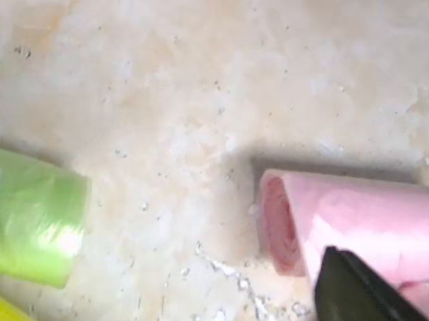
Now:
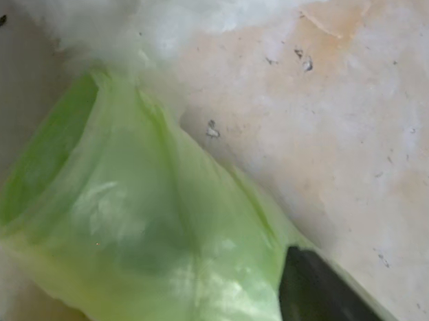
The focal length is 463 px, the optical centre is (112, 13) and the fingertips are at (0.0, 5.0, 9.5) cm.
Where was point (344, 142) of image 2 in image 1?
[68, 91]
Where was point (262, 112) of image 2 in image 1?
out of view
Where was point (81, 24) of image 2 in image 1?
out of view
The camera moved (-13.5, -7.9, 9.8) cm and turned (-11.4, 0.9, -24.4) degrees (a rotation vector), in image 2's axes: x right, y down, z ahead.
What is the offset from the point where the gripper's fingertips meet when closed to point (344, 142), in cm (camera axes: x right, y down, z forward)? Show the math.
Same point in image 1: (68, 91)
Lens distortion: small
With the camera's turn undone = (68, 91) rotated by (11.4, -0.9, 24.4) degrees = (52, -25)
Parallax in x = 52 - 344 = -292 px
Pixels from centre = 52 - 112 = -60 px
Depth = (focal length * move right - pixels from centre * move ahead) / parallax = (463 * (-13.5) - (-60) * 9.8) / (-292) = (-6250.5 - (-588)) / (-292) = -5662.5 / (-292) = 19.4 cm
Right of the camera: about 9.8 cm
Down from the camera: about 5.1 cm
From the fingertips = (right, down, depth) - fingertips = (9.8, 5.1, 19.4) - (0.0, 5.0, 9.5) = (9.8, 0.1, 9.9) cm
Between the fingers? no
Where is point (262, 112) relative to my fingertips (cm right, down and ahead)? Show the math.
Same point in image 1: out of view, so can't triangulate
Estimated depth: about 18.2 cm
Right of the camera: about 5.9 cm
Down from the camera: about 3.6 cm
From the fingertips = (right, down, depth) - fingertips = (5.9, 3.6, 18.2) - (0.0, 5.0, 9.5) = (5.9, -1.4, 8.7) cm
Between the fingers? no
